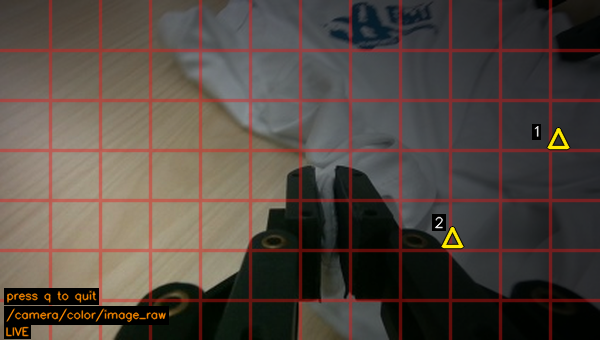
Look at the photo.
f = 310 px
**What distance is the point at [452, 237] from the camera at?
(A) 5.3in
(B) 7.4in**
(A) 5.3in

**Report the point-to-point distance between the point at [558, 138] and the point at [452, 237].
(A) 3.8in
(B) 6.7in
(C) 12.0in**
(A) 3.8in

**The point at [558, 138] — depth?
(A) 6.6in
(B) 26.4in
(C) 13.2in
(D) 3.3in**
(A) 6.6in

